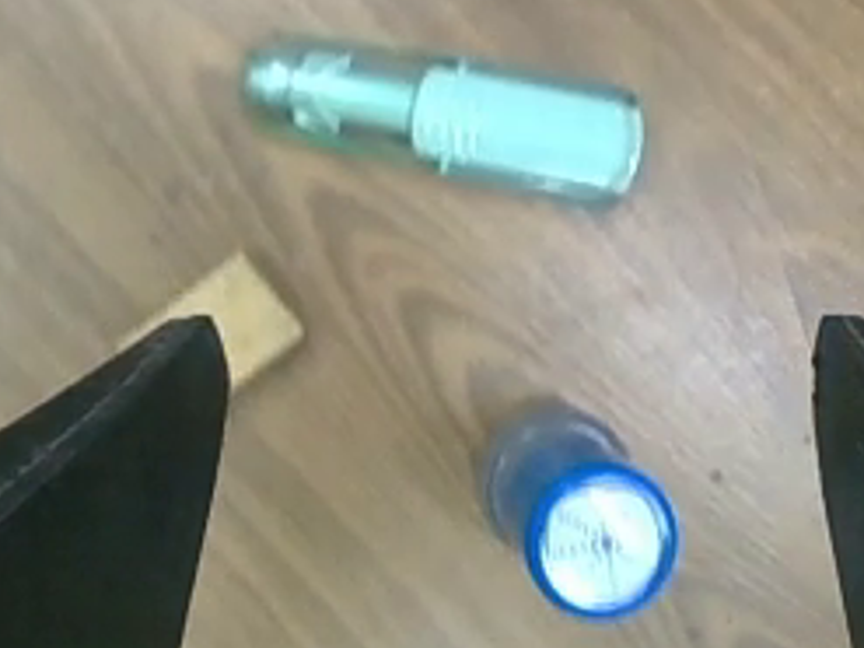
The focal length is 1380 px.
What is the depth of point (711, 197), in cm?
31.2
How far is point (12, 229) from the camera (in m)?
0.288
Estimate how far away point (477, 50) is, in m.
0.305
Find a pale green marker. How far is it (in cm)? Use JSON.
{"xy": [484, 124], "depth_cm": 29.1}
